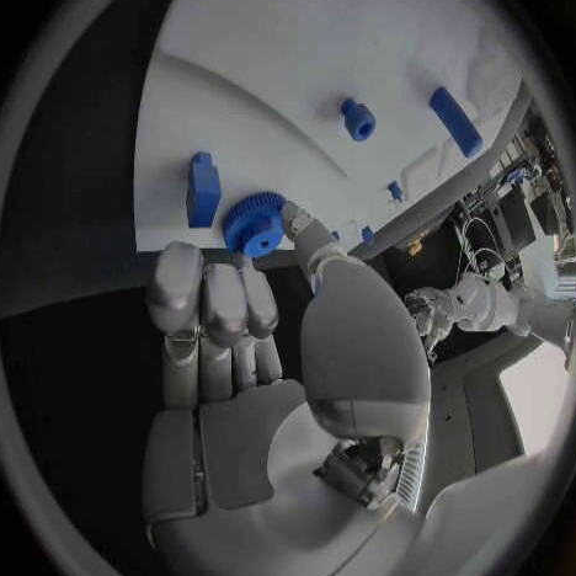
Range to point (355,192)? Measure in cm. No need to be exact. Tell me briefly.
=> Somewhere near 16 cm.
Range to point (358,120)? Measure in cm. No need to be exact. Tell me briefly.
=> Somewhere near 5 cm.
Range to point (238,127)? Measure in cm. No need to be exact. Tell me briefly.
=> Somewhere near 6 cm.
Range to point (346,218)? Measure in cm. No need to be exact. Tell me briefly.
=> Somewhere near 21 cm.
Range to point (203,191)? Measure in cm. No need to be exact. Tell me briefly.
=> Somewhere near 6 cm.
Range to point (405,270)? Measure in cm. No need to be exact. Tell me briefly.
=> Somewhere near 221 cm.
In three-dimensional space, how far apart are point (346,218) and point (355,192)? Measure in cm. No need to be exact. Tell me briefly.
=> ~5 cm
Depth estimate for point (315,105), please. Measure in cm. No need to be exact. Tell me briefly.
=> Somewhere near 6 cm.
